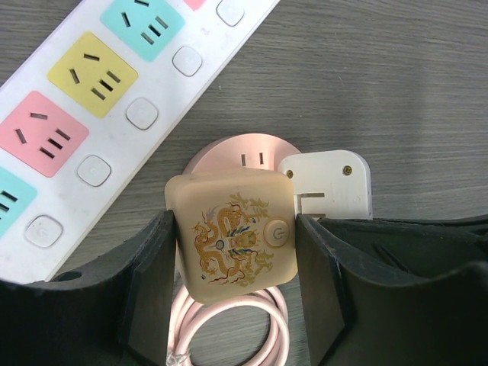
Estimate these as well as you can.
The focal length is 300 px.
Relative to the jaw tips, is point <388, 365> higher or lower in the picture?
Lower.
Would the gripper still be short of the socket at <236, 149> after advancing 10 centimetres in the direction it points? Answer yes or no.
No.
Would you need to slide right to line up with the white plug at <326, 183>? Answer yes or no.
Yes.
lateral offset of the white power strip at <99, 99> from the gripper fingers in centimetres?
Left by 8 centimetres.
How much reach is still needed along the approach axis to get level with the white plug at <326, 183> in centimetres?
Roughly 3 centimetres.
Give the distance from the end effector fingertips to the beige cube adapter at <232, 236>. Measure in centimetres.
Roughly 2 centimetres.
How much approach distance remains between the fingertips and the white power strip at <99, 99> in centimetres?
Roughly 6 centimetres.
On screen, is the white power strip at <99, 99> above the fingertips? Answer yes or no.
Yes.
